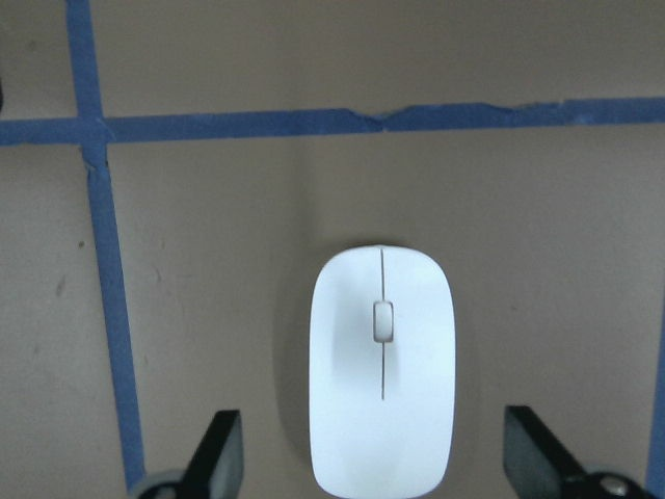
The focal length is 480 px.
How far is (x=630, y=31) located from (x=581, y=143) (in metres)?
0.045

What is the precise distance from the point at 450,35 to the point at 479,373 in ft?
0.463

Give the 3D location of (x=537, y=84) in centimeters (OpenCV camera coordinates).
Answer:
(8.0, -6.5, 18.9)

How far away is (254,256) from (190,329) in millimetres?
43

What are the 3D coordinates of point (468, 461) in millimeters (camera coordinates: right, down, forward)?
(61, 97, 222)

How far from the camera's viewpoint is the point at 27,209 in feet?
0.656

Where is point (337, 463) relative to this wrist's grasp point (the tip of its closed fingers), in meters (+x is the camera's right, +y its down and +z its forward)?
(-0.011, 0.033, 0.045)

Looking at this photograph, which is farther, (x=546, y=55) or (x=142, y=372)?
(x=142, y=372)

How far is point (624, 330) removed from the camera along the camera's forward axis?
0.685ft

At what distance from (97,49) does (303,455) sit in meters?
0.193

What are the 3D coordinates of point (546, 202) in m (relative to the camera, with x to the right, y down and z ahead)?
(0.087, -0.019, 0.198)

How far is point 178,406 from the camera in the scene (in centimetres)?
21.7

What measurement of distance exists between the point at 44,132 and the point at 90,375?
4.16 inches

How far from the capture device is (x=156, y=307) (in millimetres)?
208

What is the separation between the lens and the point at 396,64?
7.41 inches

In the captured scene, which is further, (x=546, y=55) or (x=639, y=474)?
(x=639, y=474)

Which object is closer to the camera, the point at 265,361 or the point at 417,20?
the point at 417,20

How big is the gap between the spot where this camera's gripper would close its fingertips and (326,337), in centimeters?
4.3

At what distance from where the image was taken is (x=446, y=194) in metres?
0.198

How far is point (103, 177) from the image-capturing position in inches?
7.77

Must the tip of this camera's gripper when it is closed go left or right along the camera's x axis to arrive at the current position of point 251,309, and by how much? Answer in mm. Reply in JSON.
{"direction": "left", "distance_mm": 47}

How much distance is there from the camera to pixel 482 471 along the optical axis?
0.223 meters

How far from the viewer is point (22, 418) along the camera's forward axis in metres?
0.219

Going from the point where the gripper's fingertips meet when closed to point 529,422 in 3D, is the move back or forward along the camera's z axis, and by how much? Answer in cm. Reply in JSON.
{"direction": "back", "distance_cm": 2.6}
